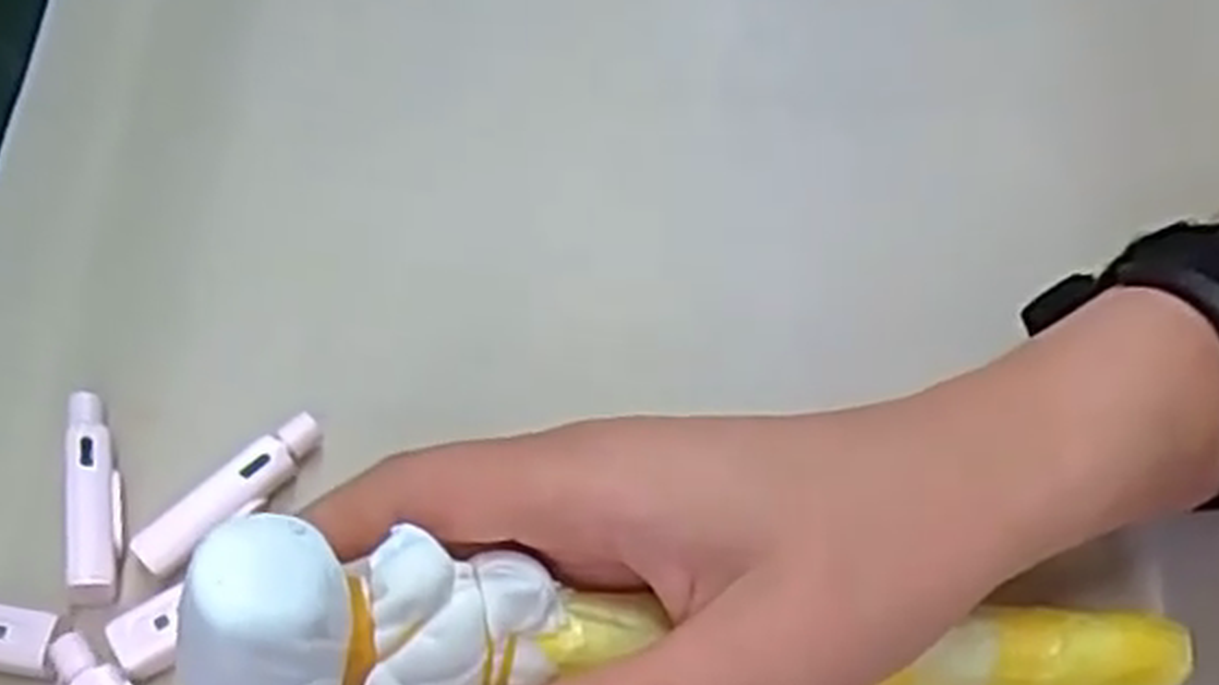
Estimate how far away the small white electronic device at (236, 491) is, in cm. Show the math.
Edge pixels: (140, 563), (317, 422)
Actual size ~ 5.8 cm
Apparent size = sqrt((317 - 140)**2 + (563 - 422)**2) = 226 px
Focal length ~ 1270 px
Distance from the camera = focal length * actual size / apparent size = 1270 * 5.8 / 226 = 32.6 cm
